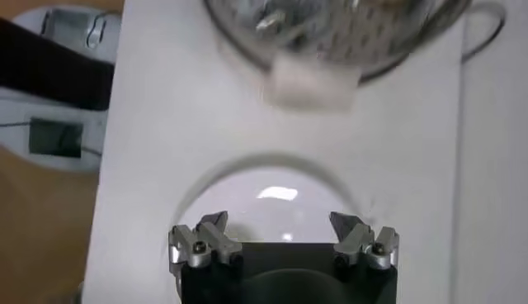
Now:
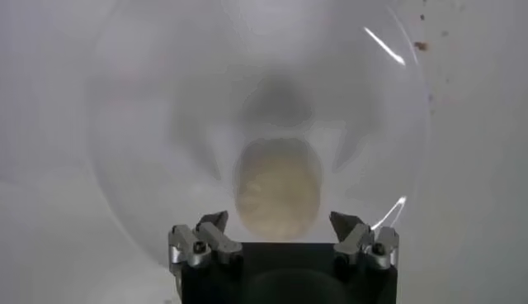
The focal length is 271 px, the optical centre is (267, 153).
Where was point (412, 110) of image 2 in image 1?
hidden
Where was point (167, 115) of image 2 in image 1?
hidden
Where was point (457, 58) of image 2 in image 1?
[412, 215]
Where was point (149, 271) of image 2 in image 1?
out of view
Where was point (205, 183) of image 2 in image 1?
hidden
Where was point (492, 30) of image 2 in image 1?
[435, 198]
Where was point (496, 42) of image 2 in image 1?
[438, 206]
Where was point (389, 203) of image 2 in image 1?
out of view
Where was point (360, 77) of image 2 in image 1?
hidden
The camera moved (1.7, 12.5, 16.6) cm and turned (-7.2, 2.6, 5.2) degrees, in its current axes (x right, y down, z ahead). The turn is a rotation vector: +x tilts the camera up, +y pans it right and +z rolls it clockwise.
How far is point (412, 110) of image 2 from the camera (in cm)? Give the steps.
Same point in image 1: hidden, so can't triangulate
Estimated depth: about 26.2 cm
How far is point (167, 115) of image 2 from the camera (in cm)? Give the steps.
Same point in image 1: hidden, so can't triangulate
Estimated depth: about 25.0 cm
